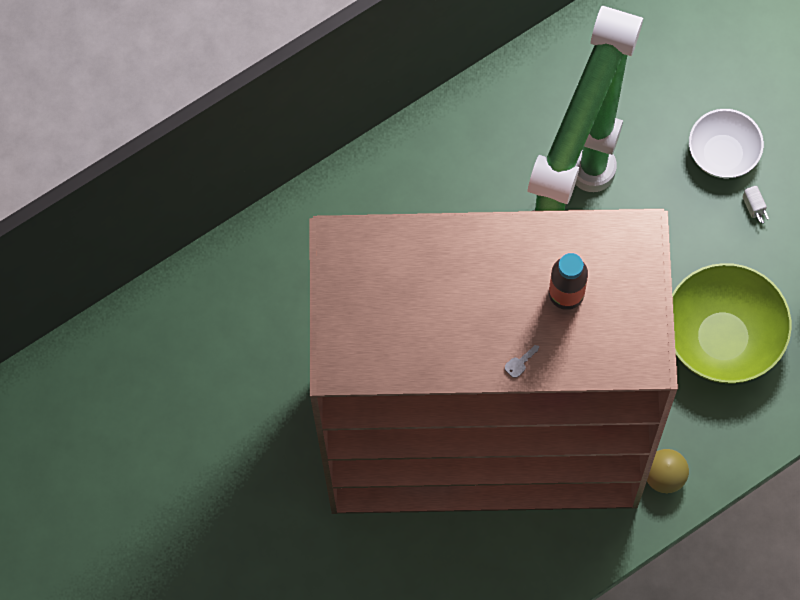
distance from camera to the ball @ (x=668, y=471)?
approx. 3.44m
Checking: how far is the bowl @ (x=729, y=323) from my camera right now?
approx. 3.58m
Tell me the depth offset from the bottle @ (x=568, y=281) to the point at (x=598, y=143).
approx. 0.64m
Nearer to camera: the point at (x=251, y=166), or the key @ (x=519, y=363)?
the key @ (x=519, y=363)
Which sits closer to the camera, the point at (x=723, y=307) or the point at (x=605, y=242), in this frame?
the point at (x=605, y=242)
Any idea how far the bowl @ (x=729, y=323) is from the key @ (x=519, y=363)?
approx. 0.76m
